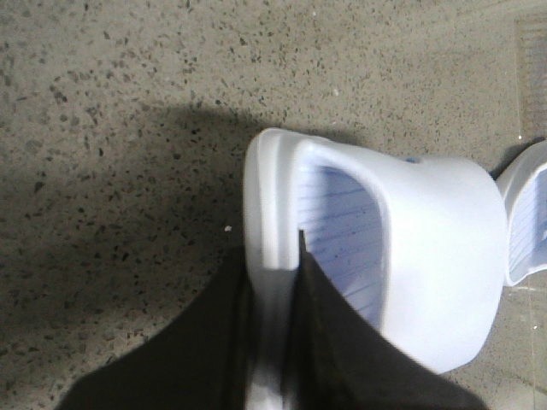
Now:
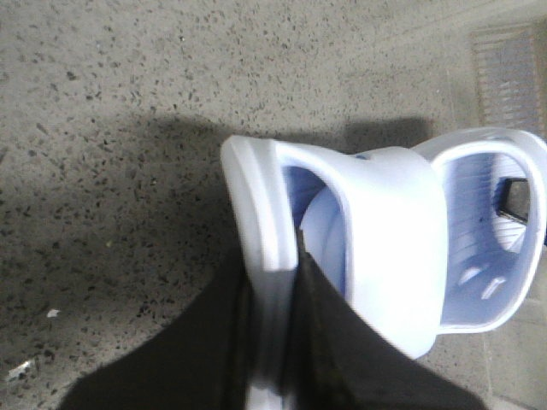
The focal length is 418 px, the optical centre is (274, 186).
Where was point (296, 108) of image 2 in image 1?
[395, 80]
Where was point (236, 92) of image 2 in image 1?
[352, 62]
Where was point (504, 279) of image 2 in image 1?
out of view
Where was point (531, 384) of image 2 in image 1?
out of view
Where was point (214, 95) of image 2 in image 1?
[336, 63]
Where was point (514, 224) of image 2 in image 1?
out of view
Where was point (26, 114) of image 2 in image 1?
[218, 70]
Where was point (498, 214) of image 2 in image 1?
out of view
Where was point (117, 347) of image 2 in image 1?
hidden
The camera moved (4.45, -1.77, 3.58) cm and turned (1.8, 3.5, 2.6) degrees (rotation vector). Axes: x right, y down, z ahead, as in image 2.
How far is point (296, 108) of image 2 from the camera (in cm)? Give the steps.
In image 1: (395, 80)
Lens distortion: small
With the camera's turn undone = (395, 80) rotated by (-1.8, -3.5, -2.6) degrees = (362, 91)
Parallax in x = 362 - 296 = 66 px
Pixels from centre = 362 - 274 = 88 px
Depth = (focal length * move right - pixels from centre * move ahead) / parallax = (418 * 4.45 - 88 * 3.58) / 66 = (1860.1 - 315.04) / 66 = 1545.06 / 66 = 23.4 cm
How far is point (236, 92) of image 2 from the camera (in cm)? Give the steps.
In image 1: (352, 62)
Lens distortion: small
With the camera's turn undone = (352, 62) rotated by (-1.8, -3.5, -2.6) degrees = (320, 74)
Parallax in x = 320 - 236 = 84 px
Pixels from centre = 320 - 274 = 46 px
Depth = (focal length * move right - pixels from centre * move ahead) / parallax = (418 * 4.45 - 46 * 3.58) / 84 = (1860.1 - 164.68) / 84 = 1695.42 / 84 = 20.2 cm
